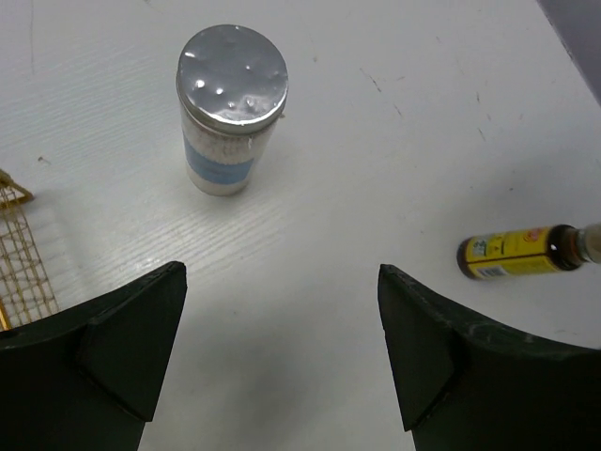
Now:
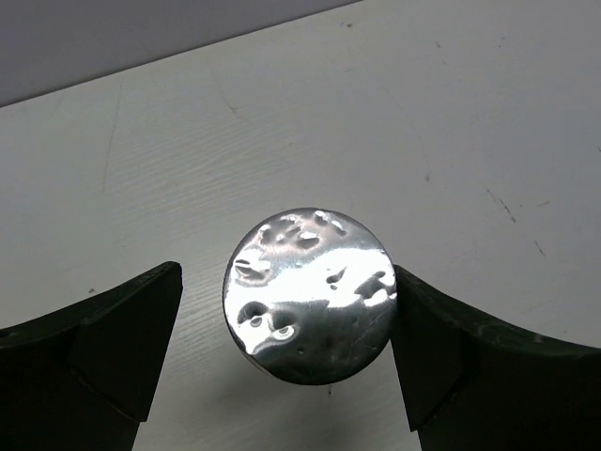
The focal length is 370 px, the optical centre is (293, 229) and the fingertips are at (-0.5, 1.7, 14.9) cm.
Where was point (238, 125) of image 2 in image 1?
[152, 15]
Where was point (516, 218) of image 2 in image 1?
[381, 89]
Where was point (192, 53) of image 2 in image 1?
out of view
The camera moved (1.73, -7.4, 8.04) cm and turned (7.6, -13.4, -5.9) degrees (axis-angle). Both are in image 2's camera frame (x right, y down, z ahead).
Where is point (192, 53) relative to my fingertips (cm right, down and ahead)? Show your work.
Same point in image 1: out of view, so can't triangulate
Depth by eye ≈ 31.1 cm
Right of the camera = (x − centre x) × depth / focal length = (192 − 293) × 31.1 / 370 = -8.5 cm
Down from the camera = (y − centre y) × depth / focal length = (53 − 229) × 31.1 / 370 = -14.8 cm
Offset = (right, down, depth) − fingertips = (-8.5, -14.8, 31.1) − (-0.5, 1.7, 14.9) = (-8.0, -16.5, 16.2) cm
Between the fingers? no
